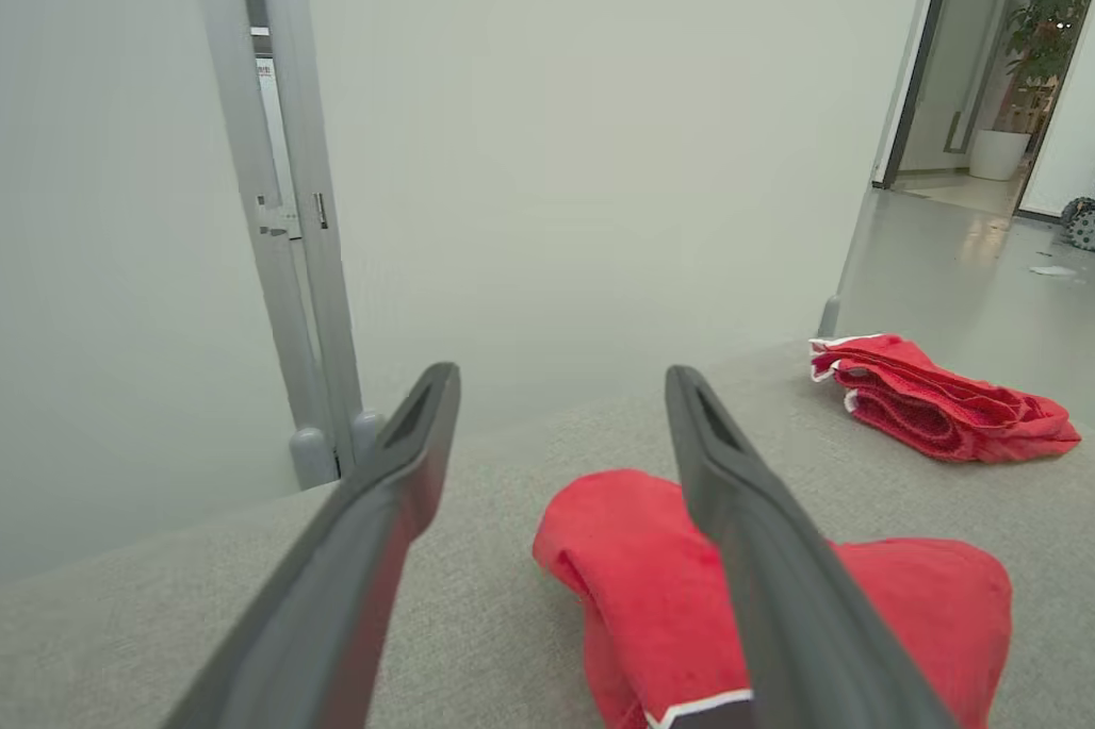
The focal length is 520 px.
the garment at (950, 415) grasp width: 6.1 centimeters
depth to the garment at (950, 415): 35.5 centimeters
